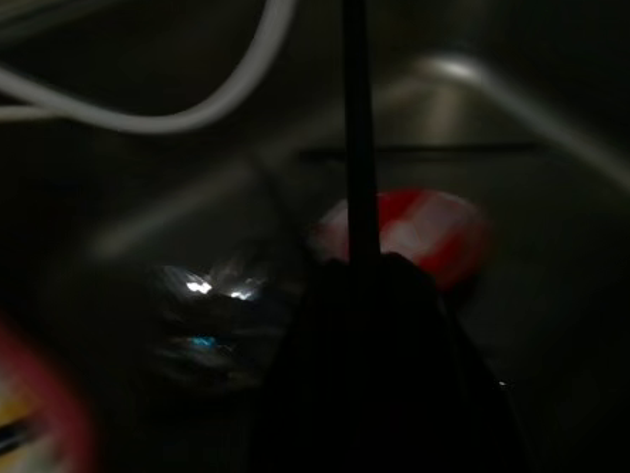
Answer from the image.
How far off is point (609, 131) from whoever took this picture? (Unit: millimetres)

Looks like 484 millimetres.

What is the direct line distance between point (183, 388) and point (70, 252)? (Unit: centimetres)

That's roughly 11.8 centimetres.

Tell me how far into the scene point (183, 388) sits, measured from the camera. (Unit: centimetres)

Looks like 37.1 centimetres.

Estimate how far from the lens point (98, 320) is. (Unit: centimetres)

The depth is 38.3 centimetres.

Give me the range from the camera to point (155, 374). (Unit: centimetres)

Estimated at 37.3 centimetres.

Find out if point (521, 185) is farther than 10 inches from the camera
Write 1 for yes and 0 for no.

1

